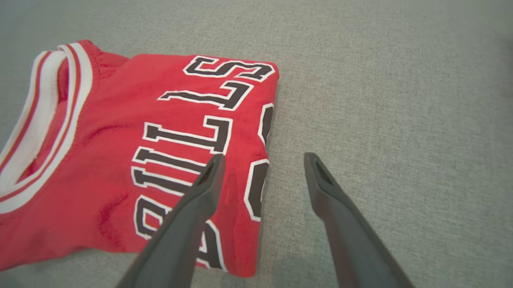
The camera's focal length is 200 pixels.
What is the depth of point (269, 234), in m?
0.135
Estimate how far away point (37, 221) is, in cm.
13.0
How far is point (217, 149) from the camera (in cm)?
13.0
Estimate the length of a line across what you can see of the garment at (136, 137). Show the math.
Actual size ≈ 15.7 cm
Edge pixels: (123, 251), (146, 54)
Apparent size = √((146 − 123)² + (251 − 54)²) = 198 px
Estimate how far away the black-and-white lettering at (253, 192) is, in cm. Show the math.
Actual size ≈ 3.5 cm
Edge pixels: (250, 217), (259, 160)
Apparent size = √((259 − 250)² + (217 − 160)²) = 58 px
Distance = focal length × actual size ÷ apparent size = 200 × 3.5 ÷ 58 = 12.1 cm
